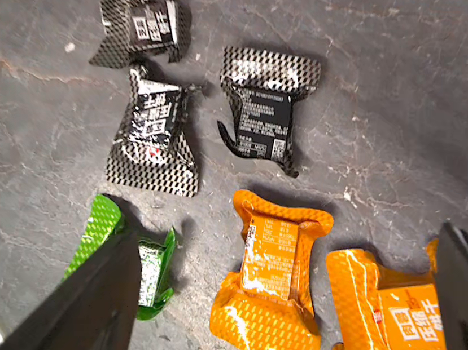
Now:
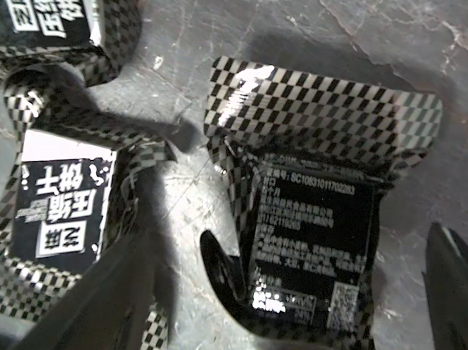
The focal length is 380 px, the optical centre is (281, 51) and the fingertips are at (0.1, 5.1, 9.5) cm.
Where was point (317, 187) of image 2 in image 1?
[267, 98]
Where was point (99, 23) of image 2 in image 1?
[176, 34]
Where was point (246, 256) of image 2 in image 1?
[236, 129]
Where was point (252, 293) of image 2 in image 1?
[238, 145]
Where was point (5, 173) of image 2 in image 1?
[121, 110]
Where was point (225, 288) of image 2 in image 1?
[227, 143]
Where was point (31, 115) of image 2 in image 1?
[140, 77]
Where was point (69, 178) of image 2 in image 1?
[159, 100]
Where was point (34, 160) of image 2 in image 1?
[143, 93]
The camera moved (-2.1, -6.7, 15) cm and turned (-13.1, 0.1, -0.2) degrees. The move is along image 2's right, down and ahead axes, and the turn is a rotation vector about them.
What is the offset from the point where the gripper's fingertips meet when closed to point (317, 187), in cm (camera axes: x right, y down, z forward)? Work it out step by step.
Match in image 1: (267, 98)
Lens distortion: small
Without the rotation = (267, 98) rotated by (13.1, -0.1, 0.2) degrees = (266, 11)
Disparity in y = 11 − 187 = -176 px
Pixels from centre = 11 − 51 = -40 px
Depth = (focal length × move down − pixels from centre × move ahead) ÷ disparity = (380 × (-6.7) − (-40) × 15) ÷ (-176) = (-2546 − (-600)) ÷ (-176) = -1946 ÷ (-176) = 11.1 cm
Right of the camera ≈ 1.0 cm
Down from the camera ≈ 3.7 cm
Offset = (right, down, depth) − fingertips = (1.0, 3.7, 11.1) − (0.1, 5.1, 9.5) = (0.9, -1.4, 1.6) cm
If I closed now, would that point be between the fingertips? no
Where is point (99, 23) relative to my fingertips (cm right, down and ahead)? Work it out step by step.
Match in image 1: (176, 34)
Lens distortion: small
Without the rotation = (176, 34) rotated by (13.1, -0.1, 0.2) degrees = (172, -56)
Disparity in y = -56 − 23 = -79 px
Pixels from centre = -56 − 51 = -107 px
Depth = (focal length × move down − pixels from centre × move ahead) ÷ disparity = (380 × (-6.7) − (-107) × 15) ÷ (-79) = (-2546 − (-1605)) ÷ (-79) = -941 ÷ (-79) = 11.9 cm
Right of the camera = (x − centre x) × depth ÷ focal length = (99 − 281) × 11.9 ÷ 380 = -5.7 cm
Down from the camera = (y − centre y) × depth ÷ focal length = (23 − 51) × 11.9 ÷ 380 = -0.9 cm
Offset = (right, down, depth) − fingertips = (-5.7, -0.9, 11.9) − (0.1, 5.1, 9.5) = (-5.8, -6.0, 2.4) cm
If I closed now, would that point be between the fingertips? no
